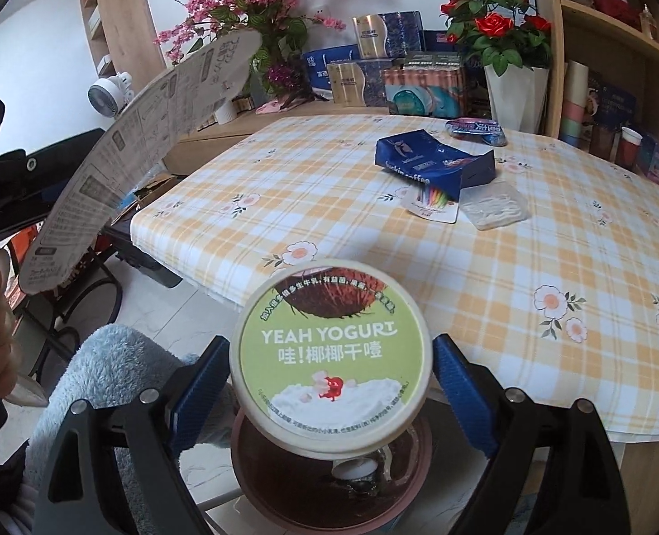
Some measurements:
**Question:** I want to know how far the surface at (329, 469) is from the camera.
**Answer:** 44.5 cm

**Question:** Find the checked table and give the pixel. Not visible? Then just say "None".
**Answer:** (557, 269)

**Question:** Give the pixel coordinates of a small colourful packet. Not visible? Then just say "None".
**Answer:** (431, 201)

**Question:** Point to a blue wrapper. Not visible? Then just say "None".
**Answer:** (476, 129)

